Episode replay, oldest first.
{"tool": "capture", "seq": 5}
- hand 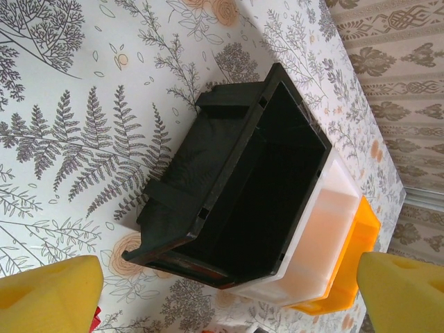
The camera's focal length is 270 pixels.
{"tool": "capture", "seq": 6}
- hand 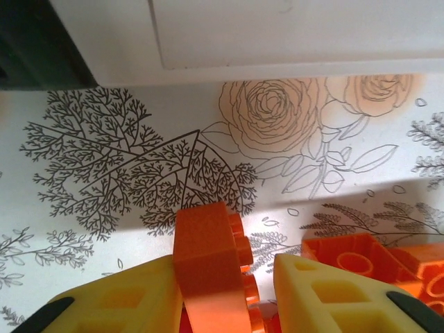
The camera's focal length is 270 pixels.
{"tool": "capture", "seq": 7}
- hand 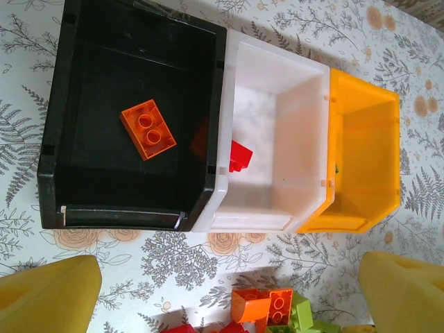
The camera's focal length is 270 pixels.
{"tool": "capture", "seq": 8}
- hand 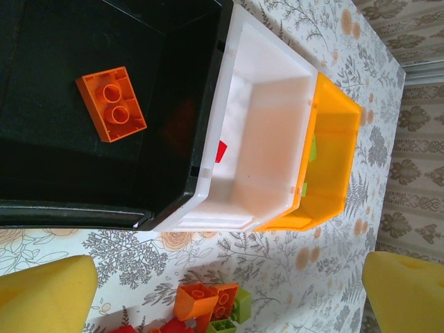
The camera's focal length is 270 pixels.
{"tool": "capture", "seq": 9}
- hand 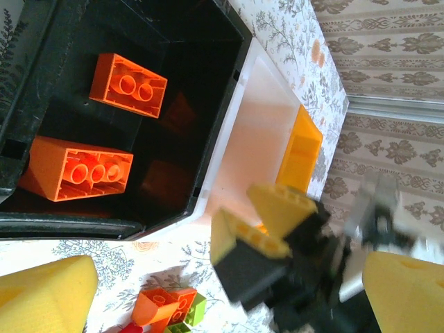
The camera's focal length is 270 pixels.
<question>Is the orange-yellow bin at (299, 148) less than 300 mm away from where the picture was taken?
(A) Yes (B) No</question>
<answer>B</answer>
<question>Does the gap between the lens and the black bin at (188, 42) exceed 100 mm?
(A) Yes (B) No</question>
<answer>A</answer>
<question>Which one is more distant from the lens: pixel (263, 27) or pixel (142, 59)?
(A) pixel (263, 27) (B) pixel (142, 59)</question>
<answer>A</answer>
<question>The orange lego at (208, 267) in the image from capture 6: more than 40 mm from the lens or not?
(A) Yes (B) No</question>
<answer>A</answer>
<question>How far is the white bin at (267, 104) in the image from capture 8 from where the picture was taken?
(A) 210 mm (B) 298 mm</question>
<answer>B</answer>
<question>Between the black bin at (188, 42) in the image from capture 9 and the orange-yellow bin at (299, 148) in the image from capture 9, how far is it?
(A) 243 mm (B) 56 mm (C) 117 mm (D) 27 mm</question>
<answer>A</answer>
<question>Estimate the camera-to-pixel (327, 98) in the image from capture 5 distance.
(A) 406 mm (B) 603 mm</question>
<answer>A</answer>
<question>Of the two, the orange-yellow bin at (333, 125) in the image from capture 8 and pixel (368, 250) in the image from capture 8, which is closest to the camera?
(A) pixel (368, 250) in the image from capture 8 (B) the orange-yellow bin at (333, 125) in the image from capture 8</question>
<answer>B</answer>
